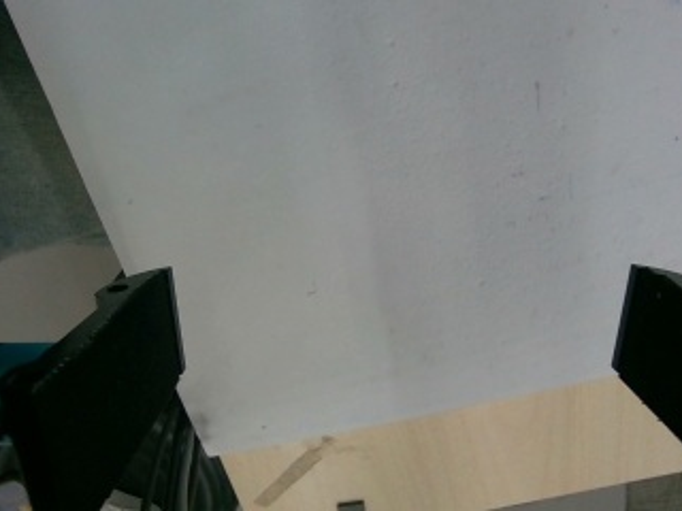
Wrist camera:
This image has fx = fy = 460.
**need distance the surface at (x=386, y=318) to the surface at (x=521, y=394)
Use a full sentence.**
Taking depth into account, the surface at (x=386, y=318) and the surface at (x=521, y=394) are 0.105 meters apart.

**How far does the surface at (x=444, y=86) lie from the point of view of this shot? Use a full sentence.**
From the viewpoint of this photo, the surface at (x=444, y=86) is 0.229 meters away.

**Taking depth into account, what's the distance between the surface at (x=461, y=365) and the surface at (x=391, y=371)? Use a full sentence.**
A string stretched from the surface at (x=461, y=365) to the surface at (x=391, y=371) would measure 0.044 meters.

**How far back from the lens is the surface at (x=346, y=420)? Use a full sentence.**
As far as I can tell, the surface at (x=346, y=420) is 0.298 meters from the camera.

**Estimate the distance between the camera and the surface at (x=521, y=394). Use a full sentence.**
In this image, the depth of the surface at (x=521, y=394) is roughly 0.294 meters.

